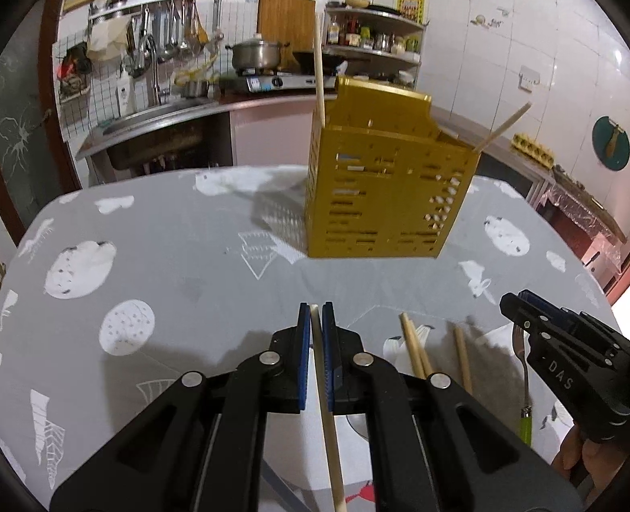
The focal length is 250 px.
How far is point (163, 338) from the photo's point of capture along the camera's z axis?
165mm

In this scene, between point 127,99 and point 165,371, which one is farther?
point 127,99

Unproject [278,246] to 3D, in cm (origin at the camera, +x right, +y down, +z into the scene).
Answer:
(-3.7, -0.9, 25.0)

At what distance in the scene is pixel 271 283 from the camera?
8.57 inches

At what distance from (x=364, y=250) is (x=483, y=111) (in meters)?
1.760

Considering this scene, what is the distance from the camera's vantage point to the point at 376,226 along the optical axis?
0.227 m

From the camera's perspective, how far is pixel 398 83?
4.786 feet

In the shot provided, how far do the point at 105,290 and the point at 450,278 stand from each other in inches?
14.21

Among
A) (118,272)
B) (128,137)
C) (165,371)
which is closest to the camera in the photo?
(165,371)

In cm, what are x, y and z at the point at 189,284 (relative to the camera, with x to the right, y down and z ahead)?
(-11.4, 2.6, 20.6)

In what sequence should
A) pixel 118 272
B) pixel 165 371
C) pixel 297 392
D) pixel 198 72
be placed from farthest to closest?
pixel 198 72, pixel 118 272, pixel 165 371, pixel 297 392

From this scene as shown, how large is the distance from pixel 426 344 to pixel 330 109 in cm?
23.3

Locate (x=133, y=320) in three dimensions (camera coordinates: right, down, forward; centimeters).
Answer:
(-15.8, 5.7, 16.9)

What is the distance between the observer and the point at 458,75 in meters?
1.182

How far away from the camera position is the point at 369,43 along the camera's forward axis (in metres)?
1.252

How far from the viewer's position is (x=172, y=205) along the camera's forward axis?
283 mm

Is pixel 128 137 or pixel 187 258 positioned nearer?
pixel 187 258

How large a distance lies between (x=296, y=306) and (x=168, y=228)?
0.582 ft

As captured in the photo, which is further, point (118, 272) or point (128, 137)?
point (128, 137)

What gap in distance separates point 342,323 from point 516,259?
282mm

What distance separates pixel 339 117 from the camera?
0.220 m

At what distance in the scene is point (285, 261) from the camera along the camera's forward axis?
0.237 meters

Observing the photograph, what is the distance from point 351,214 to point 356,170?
0.043 metres
